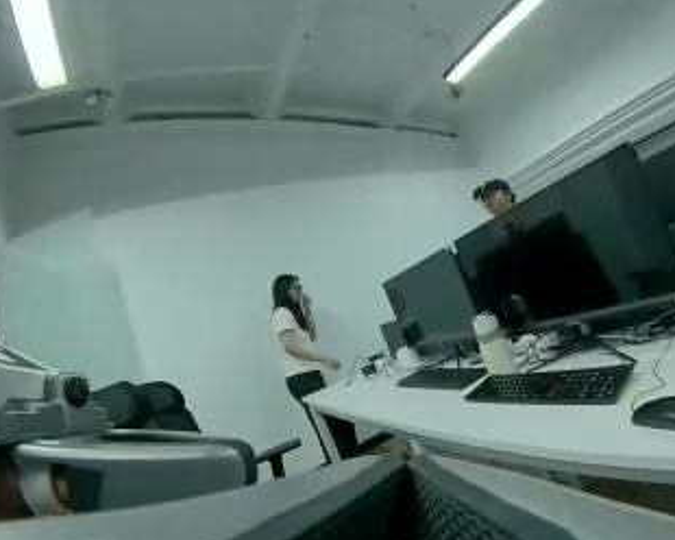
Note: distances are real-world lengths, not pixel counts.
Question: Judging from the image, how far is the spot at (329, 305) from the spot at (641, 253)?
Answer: 2.45 meters

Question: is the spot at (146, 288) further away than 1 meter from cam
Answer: yes

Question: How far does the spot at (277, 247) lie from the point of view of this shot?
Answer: 2.87 meters

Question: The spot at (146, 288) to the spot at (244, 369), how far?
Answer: 0.96 meters

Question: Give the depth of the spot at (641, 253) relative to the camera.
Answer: 0.51 meters

